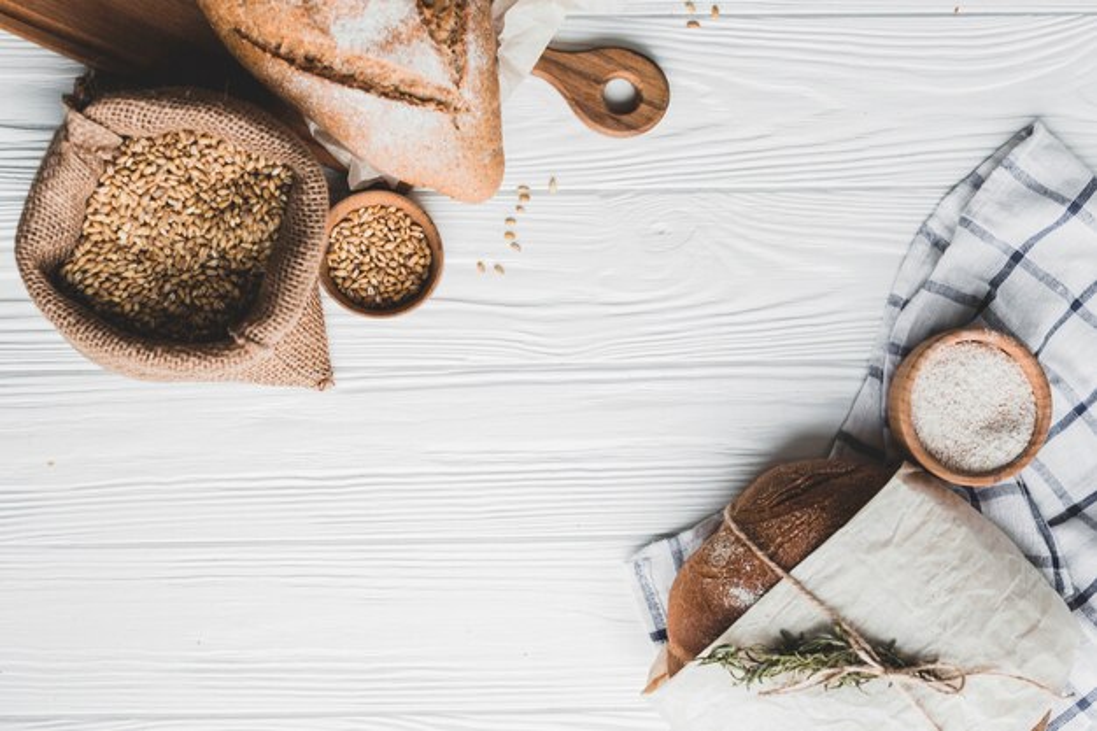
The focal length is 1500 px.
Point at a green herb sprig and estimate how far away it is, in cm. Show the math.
Location: (806, 660)
Opposite edges: (701, 660), (922, 663)
Size in pixels = √((922 - 701)² + (663 - 660)²) = 221 px
Actual size ≈ 12.1 cm
Depth = focal length · actual size / size in pixels = 1500 · 12.1 / 221 = 82.1 cm
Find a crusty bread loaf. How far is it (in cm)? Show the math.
Location: (775, 532)
Opposite edges: (668, 635), (850, 461)
Size in pixels = √((850 - 668)² + (635 - 461)²) = 252 px
Actual size ≈ 14.3 cm
Depth = focal length · actual size / size in pixels = 1500 · 14.3 / 252 = 85.1 cm
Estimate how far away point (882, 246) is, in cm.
92.7
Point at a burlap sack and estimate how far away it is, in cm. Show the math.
Location: (286, 279)
Opposite edges: (51, 146), (328, 360)
Size in pixels = √((328 - 51)² + (360 - 146)²) = 350 px
Actual size ≈ 19.5 cm
Depth = focal length · actual size / size in pixels = 1500 · 19.5 / 350 = 83.6 cm
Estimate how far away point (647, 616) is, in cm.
93.0
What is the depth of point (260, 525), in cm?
94.1
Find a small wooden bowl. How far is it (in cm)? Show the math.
Location: (906, 412)
Opposite edges: (887, 407), (1050, 402)
Size in pixels = √((1050 - 887)² + (407 - 402)²) = 163 px
Actual size ≈ 9.5 cm
Depth = focal length · actual size / size in pixels = 1500 · 9.5 / 163 = 87.4 cm
